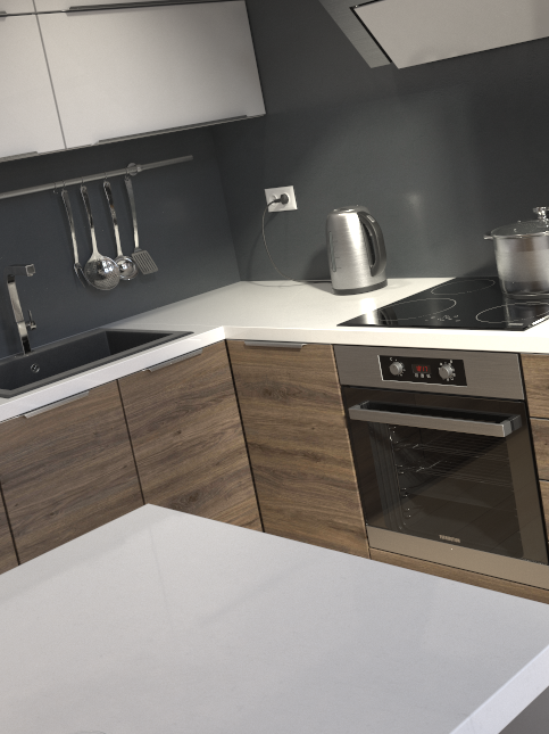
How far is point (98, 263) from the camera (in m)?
3.389
